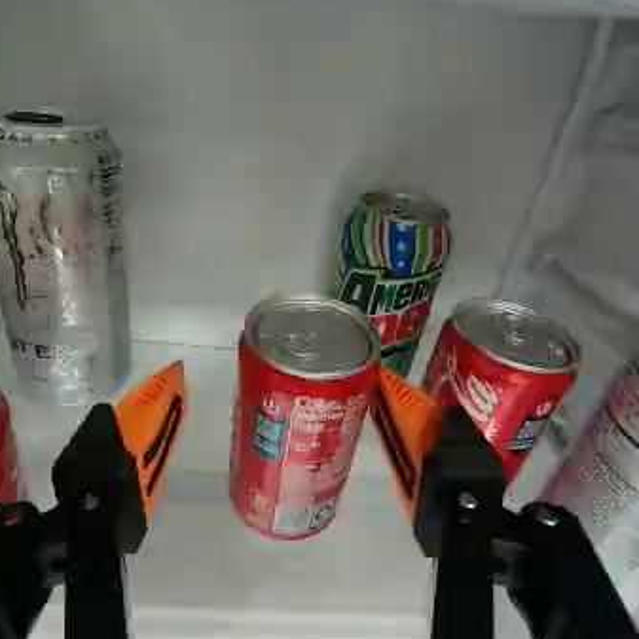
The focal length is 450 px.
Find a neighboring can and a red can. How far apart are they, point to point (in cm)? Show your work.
Neighboring can: pixel (511, 366), depth ≈ 18.1 cm
Red can: pixel (302, 444), depth ≈ 17.4 cm
Offset across the image ≈ 8.9 cm
Depth offset = 18.1 − 17.4 = 0.7 cm
Straight-line distance = √(offset across the image² + depth offset²) = √(8.9² + 0.7²) = 8.9 cm
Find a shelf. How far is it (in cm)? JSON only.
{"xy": [186, 558], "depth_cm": 20.8}
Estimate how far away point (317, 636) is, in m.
0.19
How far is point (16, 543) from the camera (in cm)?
11.1
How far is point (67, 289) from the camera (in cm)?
22.4
